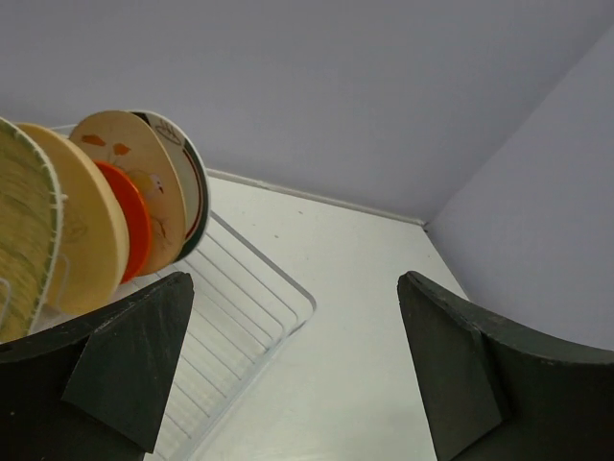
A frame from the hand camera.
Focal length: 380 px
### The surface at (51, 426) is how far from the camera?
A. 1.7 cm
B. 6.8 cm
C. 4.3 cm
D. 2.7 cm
B

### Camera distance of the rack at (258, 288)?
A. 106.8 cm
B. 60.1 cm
B

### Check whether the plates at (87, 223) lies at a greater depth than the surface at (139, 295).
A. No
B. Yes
B

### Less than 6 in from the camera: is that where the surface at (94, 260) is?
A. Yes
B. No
B

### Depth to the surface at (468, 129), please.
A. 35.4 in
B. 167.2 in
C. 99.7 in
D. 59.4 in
A

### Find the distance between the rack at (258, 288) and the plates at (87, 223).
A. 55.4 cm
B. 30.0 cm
B

